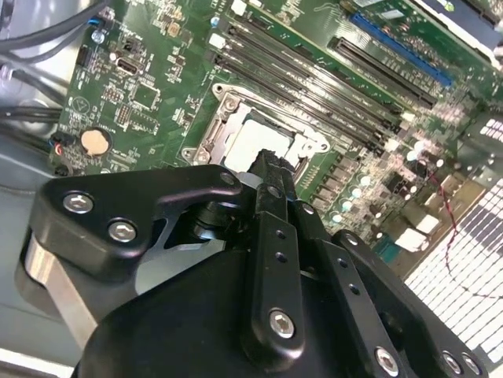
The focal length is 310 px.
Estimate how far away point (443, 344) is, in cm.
8.3
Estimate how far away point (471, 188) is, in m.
0.244
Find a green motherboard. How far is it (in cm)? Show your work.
Pixel: (360, 90)
Opposite edges: (79, 51), (458, 136)
Size in the image = √((458 − 79)² + (136 − 51)²) = 388 px
Actual size ≈ 29.3 cm
Depth = focal length × actual size ÷ size in the image = 310 × 29.3 ÷ 388 = 23.4 cm
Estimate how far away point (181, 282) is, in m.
0.069
